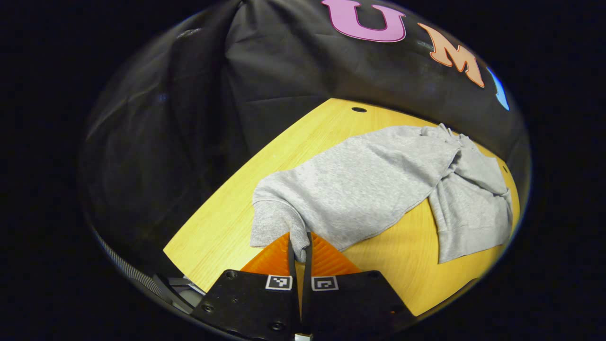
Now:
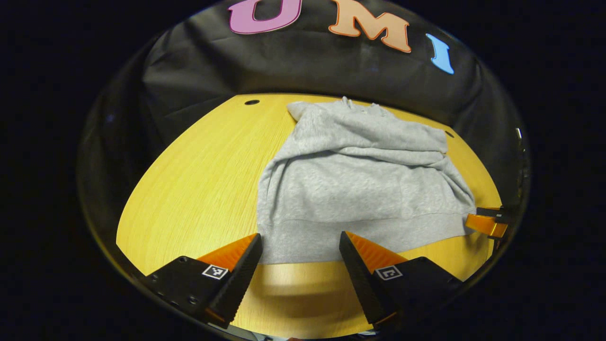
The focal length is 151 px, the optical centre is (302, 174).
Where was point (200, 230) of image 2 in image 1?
[399, 236]
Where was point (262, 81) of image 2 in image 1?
[365, 89]
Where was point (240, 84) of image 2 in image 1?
[337, 87]
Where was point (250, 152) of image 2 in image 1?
hidden
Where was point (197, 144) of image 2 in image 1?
[334, 138]
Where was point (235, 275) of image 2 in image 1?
on the gripper
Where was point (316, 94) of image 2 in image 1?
[412, 114]
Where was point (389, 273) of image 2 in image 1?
on the gripper
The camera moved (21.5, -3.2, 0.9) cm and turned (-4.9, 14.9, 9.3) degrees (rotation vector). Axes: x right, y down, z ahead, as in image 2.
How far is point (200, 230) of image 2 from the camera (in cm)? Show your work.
In image 1: (399, 236)
Lens distortion: too large to triangulate
Depth ≈ 15.3 cm
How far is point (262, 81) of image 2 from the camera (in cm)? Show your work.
In image 1: (365, 89)
Lens distortion: too large to triangulate
Depth ≈ 47.9 cm
